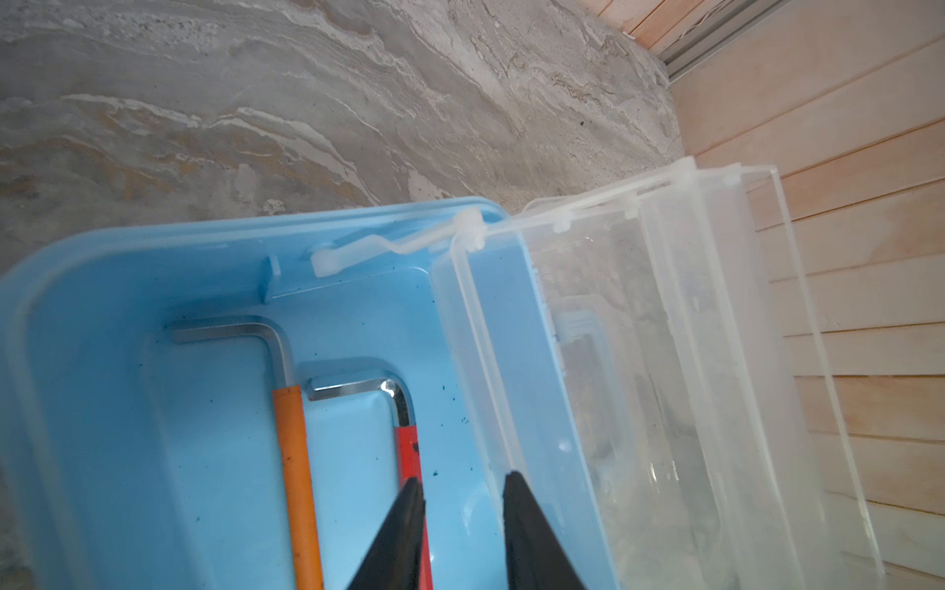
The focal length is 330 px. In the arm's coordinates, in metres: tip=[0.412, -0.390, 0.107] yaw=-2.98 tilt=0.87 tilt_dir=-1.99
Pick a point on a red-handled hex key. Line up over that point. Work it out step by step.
Red-handled hex key: pixel (407, 448)
Where the gripper would land: (364, 450)
Gap right in the image ≈ 0.020 m
Gap up in the image ≈ 0.000 m
Image right, in the arm's axes = (cos(yaw), sin(yaw)) = (cos(-2.98), sin(-2.98)) = (-0.987, -0.161)
Image up, in the arm's axes = (-sin(yaw), cos(yaw)) = (0.161, -0.987)
Move = gap right × image right + gap up × image up = 0.020 × (-0.987, -0.161) + 0.000 × (0.161, -0.987) = (-0.020, -0.003) m
Target = tip + move = (0.412, -0.390) + (-0.020, -0.003) = (0.392, -0.393) m
Length of the move = √((-0.020)² + (-0.003)²) = 0.02022 m
Lined up before moving (within 0.02 m)? 0.02022 ≥ 0.02, so no
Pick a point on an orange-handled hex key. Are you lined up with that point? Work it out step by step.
Orange-handled hex key: pixel (294, 460)
Where the gripper would land: (364, 450)
Gap right in the image ≈ -0.032 m
Gap up in the image ≈ 0.000 m
Image right, in the arm's axes = (cos(yaw), sin(yaw)) = (cos(-2.98), sin(-2.98)) = (-0.987, -0.161)
Image up, in the arm's axes = (-sin(yaw), cos(yaw)) = (0.161, -0.987)
Move = gap right × image right + gap up × image up = -0.032 × (-0.987, -0.161) + 0.000 × (0.161, -0.987) = (0.032, 0.005) m
Target = tip + move = (0.412, -0.390) + (0.032, 0.005) = (0.444, -0.385) m
Length of the move = √(0.032² + 0.005²) = 0.032 m
Lined up (within 0.02 m)? 0.032 ≥ 0.02, so no
